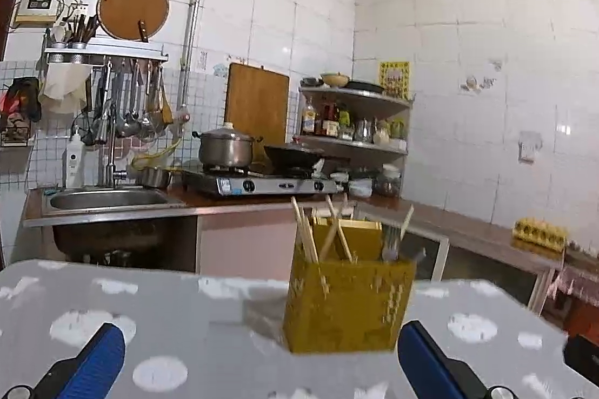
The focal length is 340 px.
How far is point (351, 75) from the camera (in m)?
2.23
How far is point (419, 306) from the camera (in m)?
0.54
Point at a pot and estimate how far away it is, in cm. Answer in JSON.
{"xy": [227, 148], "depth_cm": 138.0}
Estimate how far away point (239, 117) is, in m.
1.77
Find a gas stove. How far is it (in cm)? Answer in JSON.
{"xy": [215, 182], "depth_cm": 126.1}
